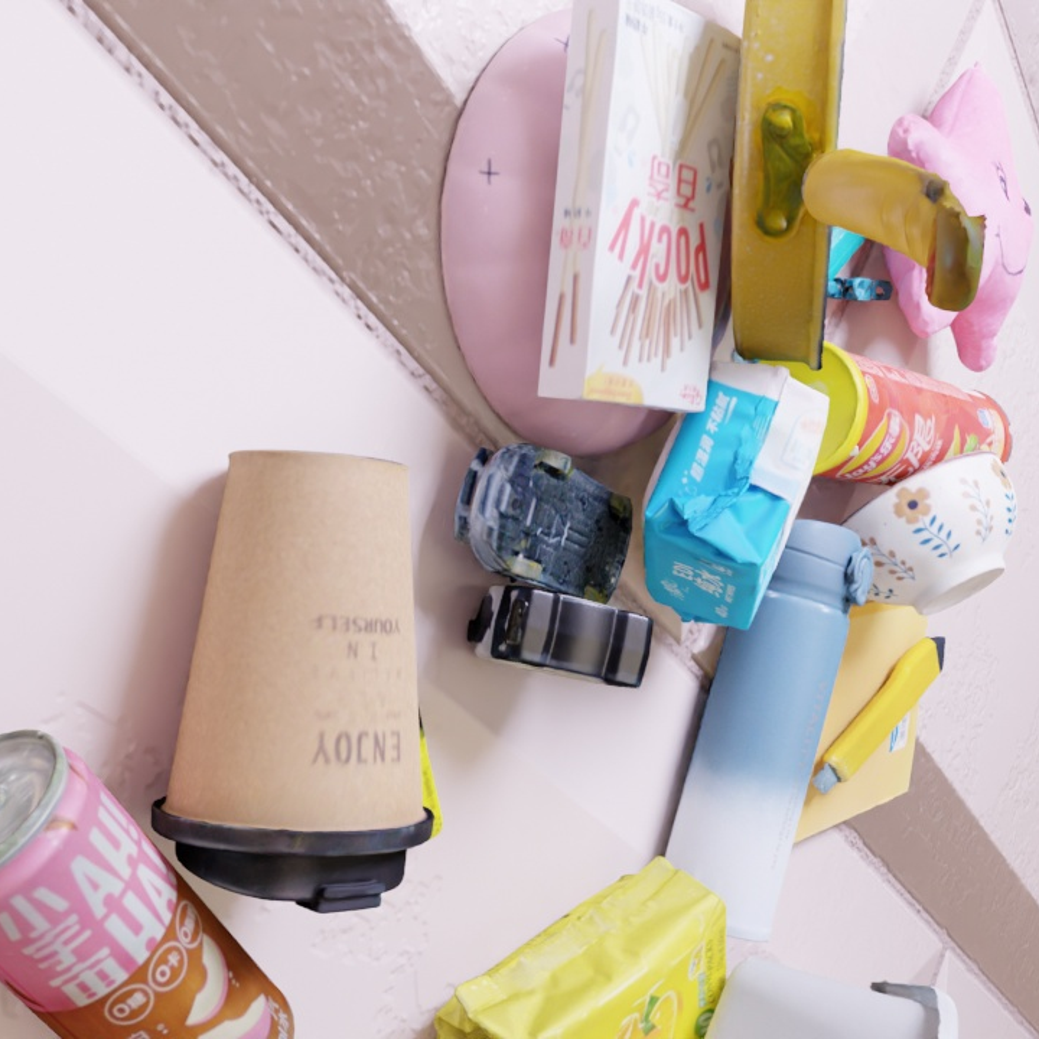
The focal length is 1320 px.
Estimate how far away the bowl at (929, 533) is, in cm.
76.9
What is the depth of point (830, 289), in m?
0.720
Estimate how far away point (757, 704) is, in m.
0.666
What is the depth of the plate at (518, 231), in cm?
57.5
